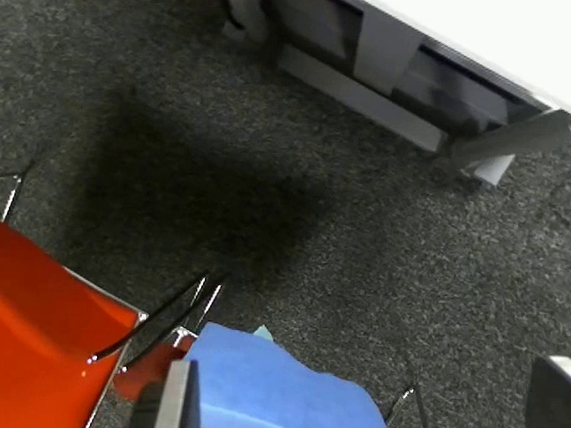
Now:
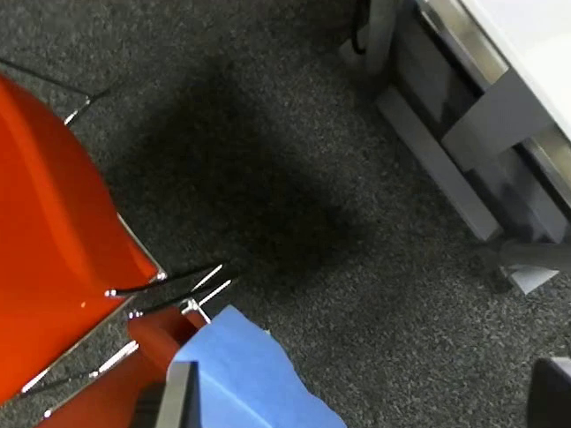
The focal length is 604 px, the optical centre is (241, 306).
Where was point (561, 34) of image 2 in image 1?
out of view
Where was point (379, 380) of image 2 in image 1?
[394, 322]
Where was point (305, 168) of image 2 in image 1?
[242, 154]
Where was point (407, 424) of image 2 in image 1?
[438, 352]
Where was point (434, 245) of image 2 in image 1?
[392, 175]
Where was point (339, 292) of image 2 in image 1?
[322, 256]
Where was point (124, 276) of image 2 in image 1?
[102, 337]
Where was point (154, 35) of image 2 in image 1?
[52, 93]
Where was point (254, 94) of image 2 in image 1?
[166, 107]
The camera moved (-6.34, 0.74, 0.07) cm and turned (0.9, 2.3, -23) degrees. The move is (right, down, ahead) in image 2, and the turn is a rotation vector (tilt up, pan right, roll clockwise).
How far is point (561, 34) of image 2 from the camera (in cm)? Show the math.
In image 1: out of view, so can't triangulate
Depth by eye ≈ 50.9 cm
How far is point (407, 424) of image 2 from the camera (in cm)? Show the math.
In image 1: (438, 352)
Lens distortion: small
With the camera's turn undone = (438, 352) rotated by (-0.9, -2.3, 23) degrees = (378, 429)
Parallax in x = 378 - 407 = -29 px
Pixels from centre = 378 - 241 = 137 px
Depth = (focal length × move right - pixels from centre × move ahead) / parallax = (604 × (-6.34) - 137 × 0.07) / (-29) = (-3829.36 - 9.59) / (-29) = -3838.95 / (-29) = 132.4 cm
